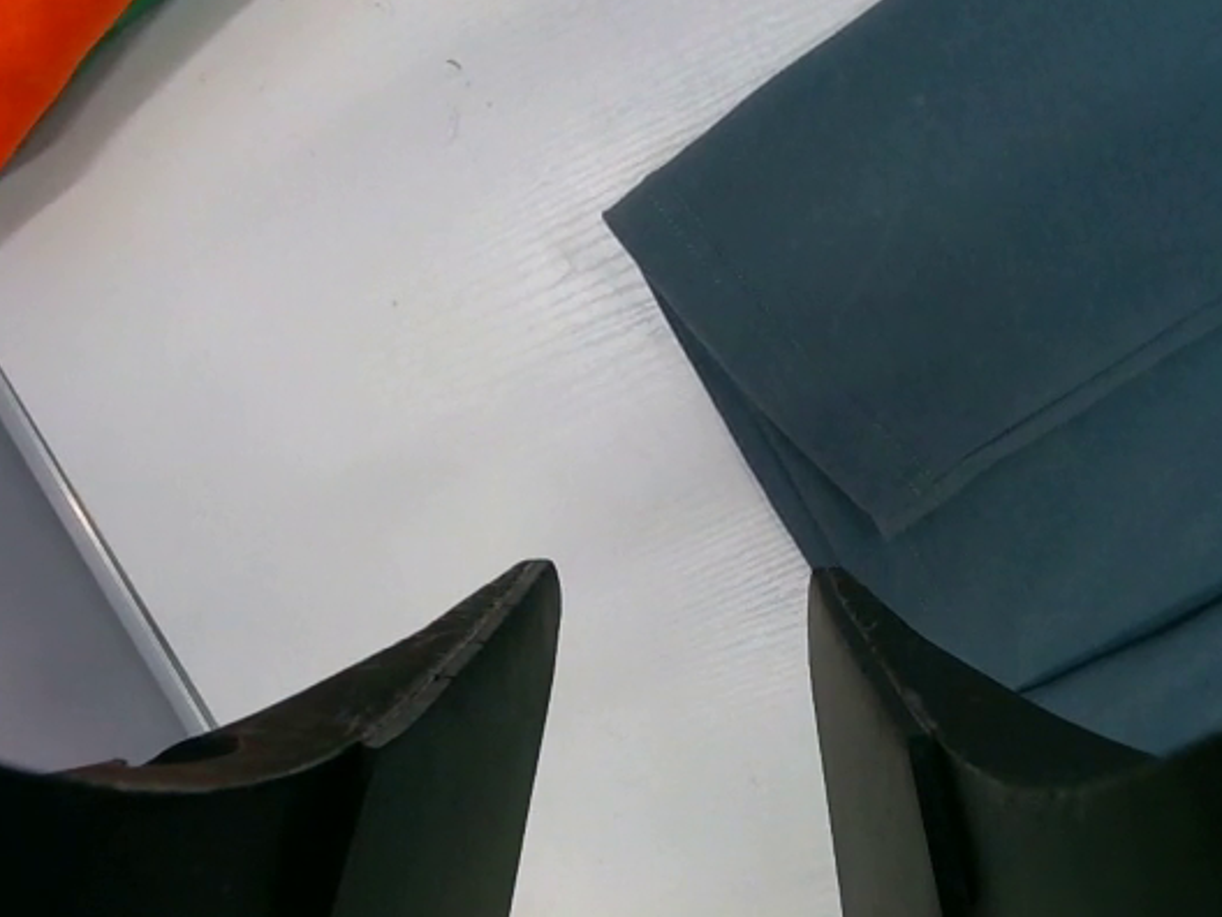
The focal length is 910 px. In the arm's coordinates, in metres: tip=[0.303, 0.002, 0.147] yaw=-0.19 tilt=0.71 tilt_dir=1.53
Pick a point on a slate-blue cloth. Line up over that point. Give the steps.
Slate-blue cloth: at (1061, 290)
Spot straight below the gripper: (751, 454)
Offset right in the image: about 0.086 m
Offset up in the image: about 0.049 m
Image right, in the arm's axes = (cos(yaw), sin(yaw)) = (cos(-0.19), sin(-0.19)) = (0.982, -0.189)
Image up, in the arm's axes = (-sin(yaw), cos(yaw)) = (0.189, 0.982)
Move = offset right * image right + offset up * image up = 0.086 * (0.982, -0.189) + 0.049 * (0.189, 0.982) = (0.094, 0.032) m
New position = tip + move = (0.303, 0.002) + (0.094, 0.032) = (0.397, 0.034) m
Distance to move = sqrt(0.094^2 + 0.032^2) = 0.099 m
Lined up before the move (within 0.02 m)? 0.099 >= 0.02, so no
